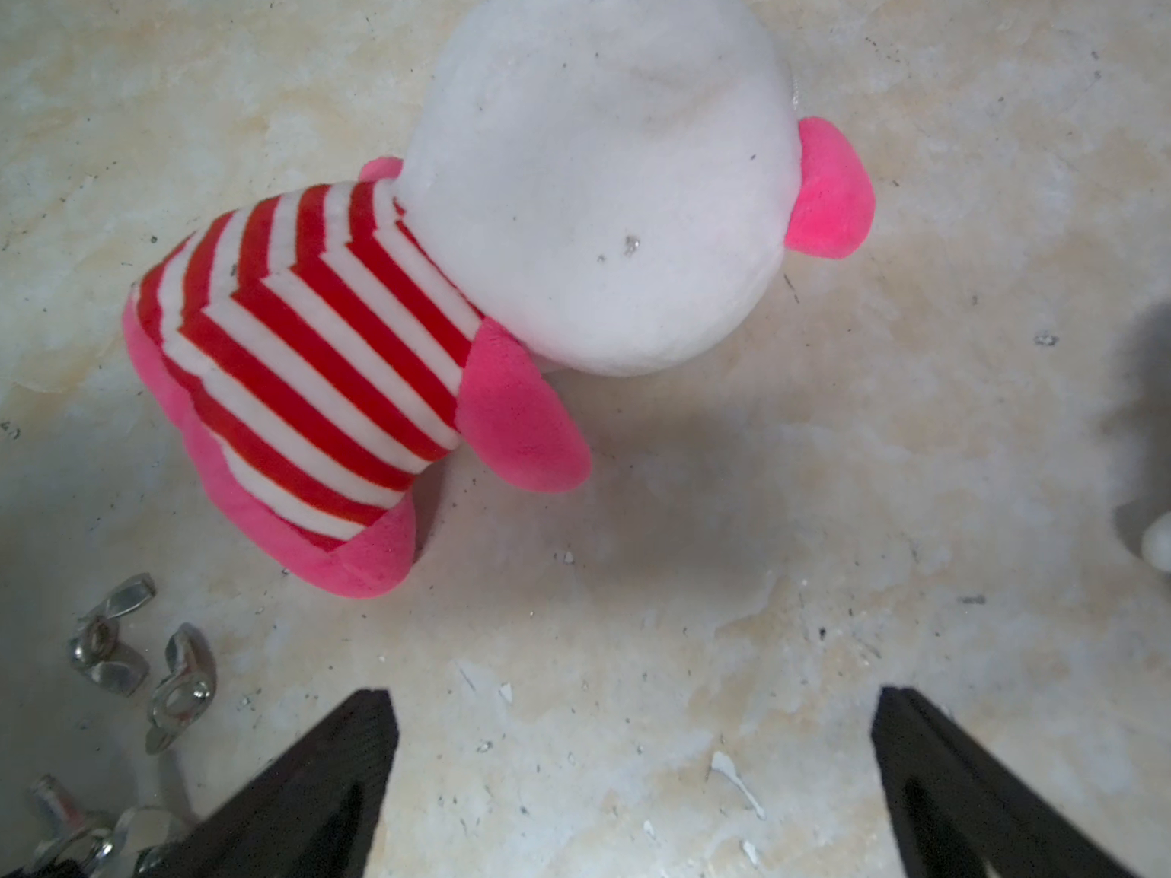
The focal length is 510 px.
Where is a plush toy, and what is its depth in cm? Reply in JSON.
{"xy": [614, 179], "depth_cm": 11.3}
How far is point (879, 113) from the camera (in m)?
0.20
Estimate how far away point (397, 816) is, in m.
0.16
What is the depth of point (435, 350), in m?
0.13
